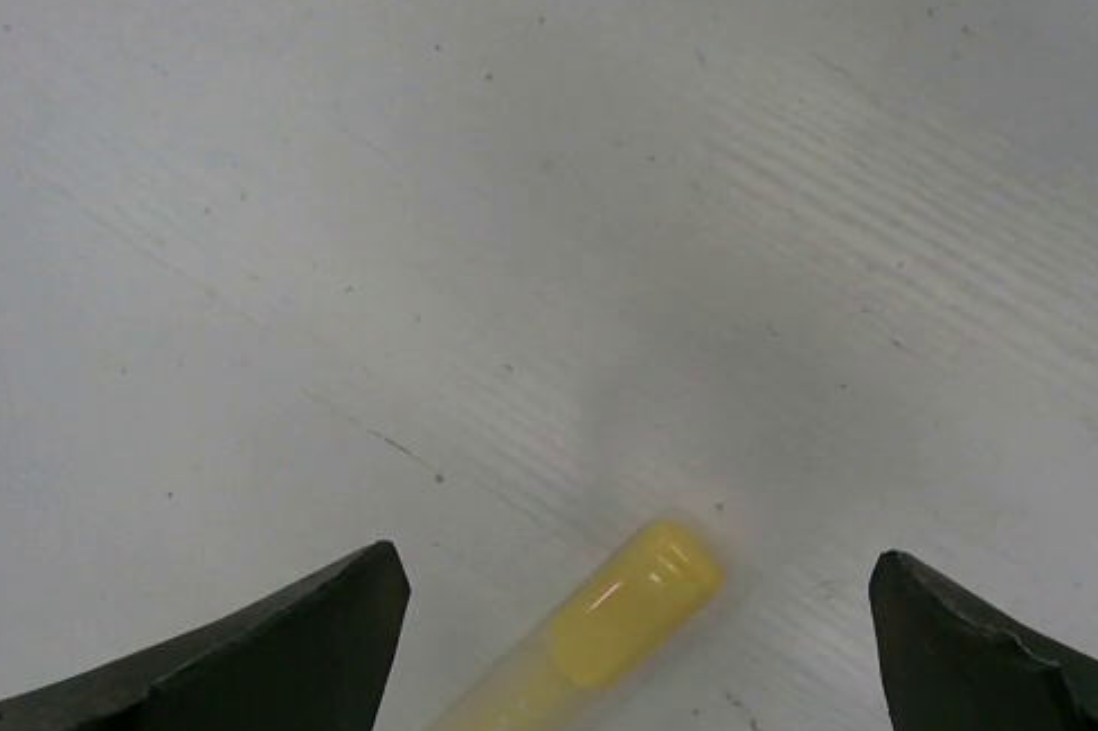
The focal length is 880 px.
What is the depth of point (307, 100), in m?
0.212
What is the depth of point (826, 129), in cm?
20.0
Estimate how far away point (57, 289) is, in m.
0.229
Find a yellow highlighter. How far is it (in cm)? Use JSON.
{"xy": [556, 680], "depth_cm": 22.2}
